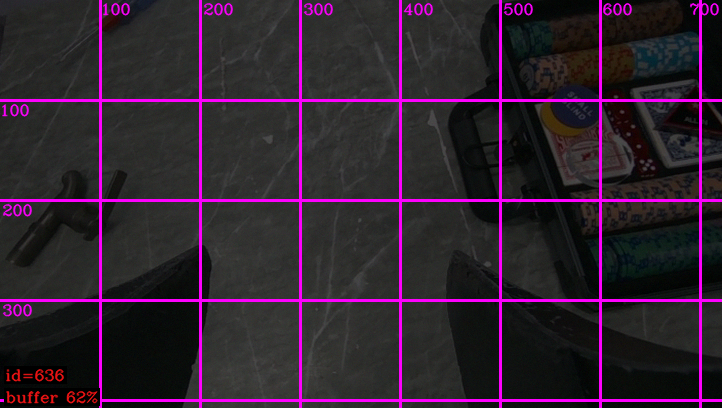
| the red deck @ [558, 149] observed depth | 43 centimetres |
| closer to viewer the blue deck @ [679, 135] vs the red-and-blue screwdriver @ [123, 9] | the blue deck |
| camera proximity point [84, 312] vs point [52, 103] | point [84, 312] |
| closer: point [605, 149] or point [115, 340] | point [115, 340] |
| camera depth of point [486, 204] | 42 centimetres |
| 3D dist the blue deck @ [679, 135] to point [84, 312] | 51 centimetres |
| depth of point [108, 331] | 8 centimetres |
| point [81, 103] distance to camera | 51 centimetres |
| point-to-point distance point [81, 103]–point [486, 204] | 47 centimetres |
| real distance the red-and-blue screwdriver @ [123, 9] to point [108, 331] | 58 centimetres |
